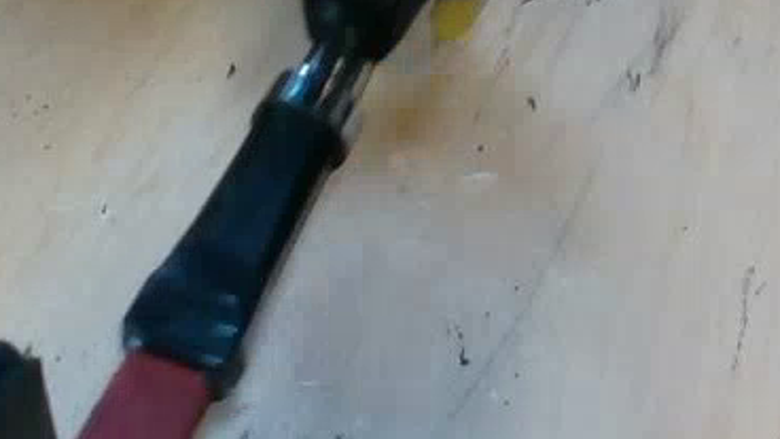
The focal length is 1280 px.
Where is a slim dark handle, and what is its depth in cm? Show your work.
Pixel: (191, 310)
Opposite edges: (175, 356), (300, 106)
Size in pixels = sqrt((300 - 175)^2 + (356 - 106)^2) = 280 px
Physical size: about 7.0 cm
Distance from the camera = focal length * physical size / size in pixels = 1280 * 7.0 / 280 = 32.0 cm
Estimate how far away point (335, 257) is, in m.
0.33
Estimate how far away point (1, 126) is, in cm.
34.5
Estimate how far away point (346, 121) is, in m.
0.34
